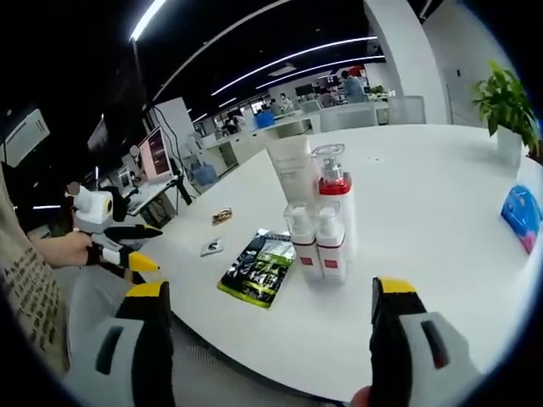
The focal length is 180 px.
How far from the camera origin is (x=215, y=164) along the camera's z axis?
3663 millimetres

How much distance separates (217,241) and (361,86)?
4.158 m

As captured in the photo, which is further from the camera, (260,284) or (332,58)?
(332,58)

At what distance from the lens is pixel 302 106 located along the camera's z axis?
3.148 meters

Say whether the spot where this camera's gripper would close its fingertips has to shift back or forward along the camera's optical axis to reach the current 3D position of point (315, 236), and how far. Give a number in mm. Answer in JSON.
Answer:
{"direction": "forward", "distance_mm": 59}

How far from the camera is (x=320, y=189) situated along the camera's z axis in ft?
0.656

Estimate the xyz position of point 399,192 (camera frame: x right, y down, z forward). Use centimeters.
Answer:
(28.5, -2.4, 31.9)

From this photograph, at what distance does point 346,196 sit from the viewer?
0.187 m

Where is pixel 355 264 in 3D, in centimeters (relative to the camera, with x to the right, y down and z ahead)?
(12.5, 9.0, 22.9)

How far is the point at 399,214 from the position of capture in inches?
10.63

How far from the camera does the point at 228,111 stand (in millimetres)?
5030

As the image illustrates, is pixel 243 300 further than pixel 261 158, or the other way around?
pixel 261 158

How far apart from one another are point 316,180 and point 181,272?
344 mm

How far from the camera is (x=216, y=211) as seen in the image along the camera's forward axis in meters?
0.561

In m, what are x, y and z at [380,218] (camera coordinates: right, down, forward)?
(0.204, 0.029, 0.284)

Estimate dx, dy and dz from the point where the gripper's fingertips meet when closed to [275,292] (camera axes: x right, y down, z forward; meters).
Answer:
(-0.004, 0.075, 0.107)

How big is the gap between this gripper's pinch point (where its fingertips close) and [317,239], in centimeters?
6.9

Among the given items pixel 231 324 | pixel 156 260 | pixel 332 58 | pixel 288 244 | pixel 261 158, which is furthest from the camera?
pixel 332 58

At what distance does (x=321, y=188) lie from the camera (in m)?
0.198

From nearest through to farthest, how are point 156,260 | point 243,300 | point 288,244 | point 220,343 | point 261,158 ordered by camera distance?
point 220,343 → point 243,300 → point 288,244 → point 156,260 → point 261,158

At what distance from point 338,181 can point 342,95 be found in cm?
444.6

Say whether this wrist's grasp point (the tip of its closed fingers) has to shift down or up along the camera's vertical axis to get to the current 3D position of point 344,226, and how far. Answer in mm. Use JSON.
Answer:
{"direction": "up", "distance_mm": 26}

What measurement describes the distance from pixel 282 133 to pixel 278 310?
3189 millimetres

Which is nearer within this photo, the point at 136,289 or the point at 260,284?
the point at 136,289

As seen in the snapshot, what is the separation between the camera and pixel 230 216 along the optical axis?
49.6 centimetres

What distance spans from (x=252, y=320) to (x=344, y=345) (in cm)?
12.8

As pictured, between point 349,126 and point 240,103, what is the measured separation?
196.31 inches
